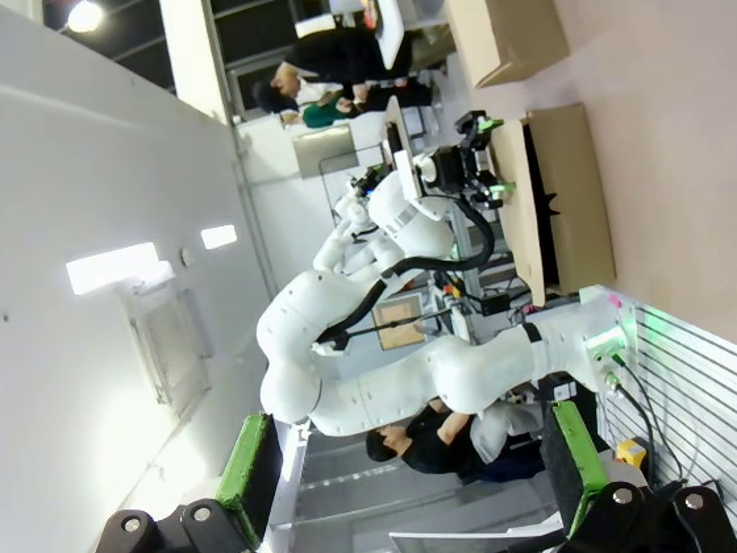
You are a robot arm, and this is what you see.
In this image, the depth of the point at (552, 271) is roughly 66 centimetres.
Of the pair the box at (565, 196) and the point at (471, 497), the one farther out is the point at (471, 497).
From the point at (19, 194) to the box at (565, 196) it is 219 centimetres.
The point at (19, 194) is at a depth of 175 centimetres.
